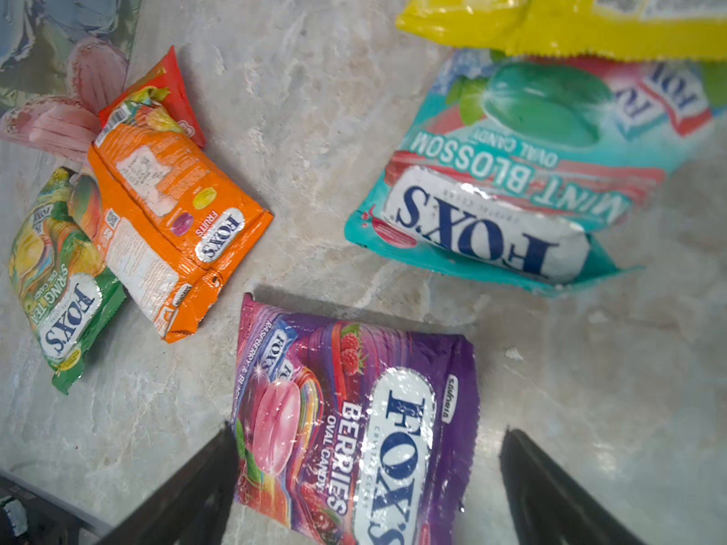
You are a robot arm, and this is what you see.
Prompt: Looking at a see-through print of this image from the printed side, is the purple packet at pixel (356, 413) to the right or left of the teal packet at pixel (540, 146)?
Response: left

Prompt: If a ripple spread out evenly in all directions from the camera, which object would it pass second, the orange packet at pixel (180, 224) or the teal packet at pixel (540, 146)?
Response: the orange packet

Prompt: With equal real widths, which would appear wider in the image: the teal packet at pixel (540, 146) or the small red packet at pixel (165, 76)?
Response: the teal packet

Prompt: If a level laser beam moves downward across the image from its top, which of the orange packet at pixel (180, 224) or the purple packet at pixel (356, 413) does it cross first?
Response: the orange packet

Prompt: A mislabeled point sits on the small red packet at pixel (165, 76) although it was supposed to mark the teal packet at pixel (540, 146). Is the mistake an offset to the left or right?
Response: left

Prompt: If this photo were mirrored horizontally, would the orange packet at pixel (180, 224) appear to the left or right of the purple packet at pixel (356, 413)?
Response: right

